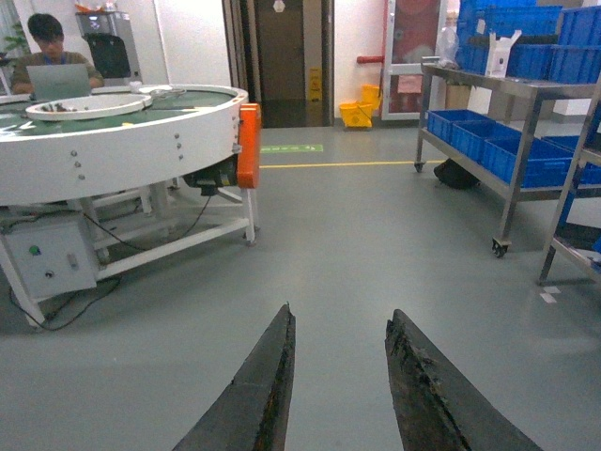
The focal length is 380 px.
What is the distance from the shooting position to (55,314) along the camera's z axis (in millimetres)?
1726

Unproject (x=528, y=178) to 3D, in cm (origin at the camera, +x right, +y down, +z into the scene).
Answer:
(114.4, -28.4, 192.0)

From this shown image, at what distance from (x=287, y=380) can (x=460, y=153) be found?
2.712 metres

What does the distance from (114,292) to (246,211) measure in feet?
2.635

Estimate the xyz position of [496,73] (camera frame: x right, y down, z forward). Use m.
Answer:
(1.134, -0.953, 2.219)

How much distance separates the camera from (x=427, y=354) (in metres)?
0.081

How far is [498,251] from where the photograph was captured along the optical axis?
2076mm

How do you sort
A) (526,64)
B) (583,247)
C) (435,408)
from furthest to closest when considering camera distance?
(526,64) → (583,247) → (435,408)

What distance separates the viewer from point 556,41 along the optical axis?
7.112 feet

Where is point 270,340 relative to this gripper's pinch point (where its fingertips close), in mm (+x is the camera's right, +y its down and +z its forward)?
(-17, 1, -17)

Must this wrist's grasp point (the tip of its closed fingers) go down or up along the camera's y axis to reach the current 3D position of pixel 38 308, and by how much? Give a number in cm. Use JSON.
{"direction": "down", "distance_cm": 29.6}

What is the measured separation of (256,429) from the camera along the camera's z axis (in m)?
0.062

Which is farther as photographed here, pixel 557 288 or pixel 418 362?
pixel 557 288

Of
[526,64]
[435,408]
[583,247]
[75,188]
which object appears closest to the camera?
[435,408]

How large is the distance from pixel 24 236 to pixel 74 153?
41.2 cm

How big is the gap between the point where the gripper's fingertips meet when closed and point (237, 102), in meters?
1.943

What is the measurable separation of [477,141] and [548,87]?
2.099ft

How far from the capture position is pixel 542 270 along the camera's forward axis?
1.824m

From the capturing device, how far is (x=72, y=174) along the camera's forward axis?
1377mm

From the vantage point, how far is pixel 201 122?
64.78 inches

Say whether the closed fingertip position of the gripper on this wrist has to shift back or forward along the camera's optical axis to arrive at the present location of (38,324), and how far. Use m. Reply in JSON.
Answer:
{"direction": "forward", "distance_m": 1.522}

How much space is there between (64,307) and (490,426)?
2085 mm

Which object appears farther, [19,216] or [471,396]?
[19,216]

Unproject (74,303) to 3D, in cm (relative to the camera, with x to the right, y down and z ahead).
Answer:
(-109.5, 33.2, 178.7)

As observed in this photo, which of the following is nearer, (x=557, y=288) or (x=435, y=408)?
(x=435, y=408)

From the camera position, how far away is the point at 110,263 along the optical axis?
1825 mm

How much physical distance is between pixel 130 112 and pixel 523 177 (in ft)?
6.662
